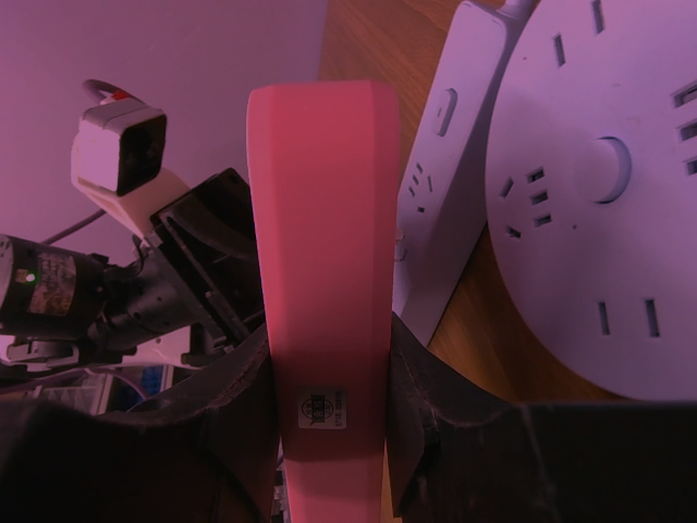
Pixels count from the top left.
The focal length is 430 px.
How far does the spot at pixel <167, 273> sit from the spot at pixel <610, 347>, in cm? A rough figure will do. 23 cm
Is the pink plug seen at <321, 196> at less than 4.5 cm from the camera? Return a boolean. false
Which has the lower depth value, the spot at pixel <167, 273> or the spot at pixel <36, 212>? the spot at pixel <167, 273>
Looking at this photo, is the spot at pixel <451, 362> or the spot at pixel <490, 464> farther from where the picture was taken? the spot at pixel <451, 362>
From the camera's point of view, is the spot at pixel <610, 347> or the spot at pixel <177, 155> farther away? the spot at pixel <177, 155>
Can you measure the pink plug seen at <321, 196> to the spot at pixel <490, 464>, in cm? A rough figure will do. 6 cm
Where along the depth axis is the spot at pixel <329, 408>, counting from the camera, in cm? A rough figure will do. 12 cm
